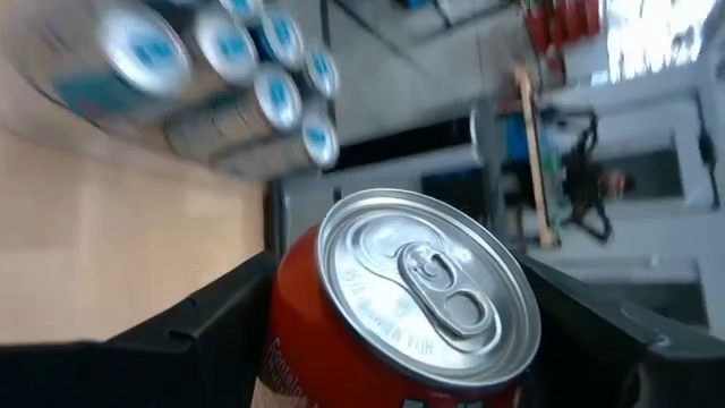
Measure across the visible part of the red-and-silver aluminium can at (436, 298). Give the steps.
True size ≈ 6.1 cm
Edge pixels: (272, 298), (534, 298)
Size in pixels = 534 - 272 = 262 px
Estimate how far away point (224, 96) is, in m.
0.298
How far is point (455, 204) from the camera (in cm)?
267.3
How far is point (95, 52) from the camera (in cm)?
21.2
